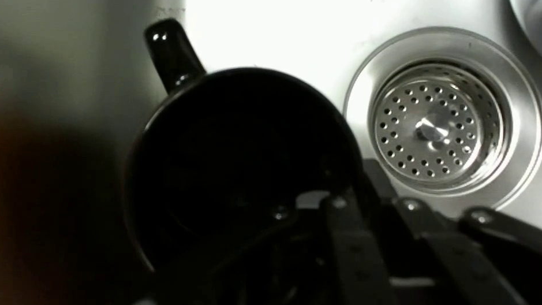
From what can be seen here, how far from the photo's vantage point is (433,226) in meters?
0.12

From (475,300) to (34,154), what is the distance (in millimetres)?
169

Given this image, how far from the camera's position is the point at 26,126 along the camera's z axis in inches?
6.81

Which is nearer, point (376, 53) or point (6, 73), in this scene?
point (6, 73)

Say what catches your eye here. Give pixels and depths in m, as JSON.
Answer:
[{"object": "drain", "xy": [432, 123], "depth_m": 0.279}, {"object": "metal sink", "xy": [296, 3], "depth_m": 0.291}]

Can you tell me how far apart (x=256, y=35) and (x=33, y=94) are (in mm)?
155

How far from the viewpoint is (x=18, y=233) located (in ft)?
0.52

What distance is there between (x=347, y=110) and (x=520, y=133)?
11.0cm

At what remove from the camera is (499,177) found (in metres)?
0.27

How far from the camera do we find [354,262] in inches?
3.69

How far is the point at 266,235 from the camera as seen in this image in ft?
0.36

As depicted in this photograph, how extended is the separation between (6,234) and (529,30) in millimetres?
287

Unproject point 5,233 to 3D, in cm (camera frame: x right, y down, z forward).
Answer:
(-9.6, 2.9, 15.3)

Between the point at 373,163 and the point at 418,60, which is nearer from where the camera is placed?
the point at 373,163

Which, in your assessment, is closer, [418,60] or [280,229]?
[280,229]

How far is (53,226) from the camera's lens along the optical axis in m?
0.18

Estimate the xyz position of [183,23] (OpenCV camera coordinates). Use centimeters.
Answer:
(-6.1, -8.9, 29.1)

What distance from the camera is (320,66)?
28.7 cm
